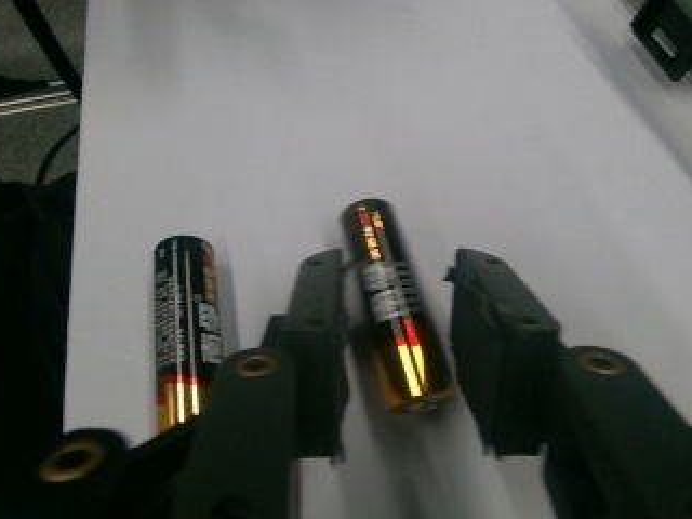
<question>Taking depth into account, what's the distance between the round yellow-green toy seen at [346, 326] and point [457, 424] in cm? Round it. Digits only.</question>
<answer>not found</answer>
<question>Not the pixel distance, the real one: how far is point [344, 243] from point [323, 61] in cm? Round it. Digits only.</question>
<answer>8</answer>
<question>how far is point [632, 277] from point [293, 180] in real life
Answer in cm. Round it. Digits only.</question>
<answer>9</answer>
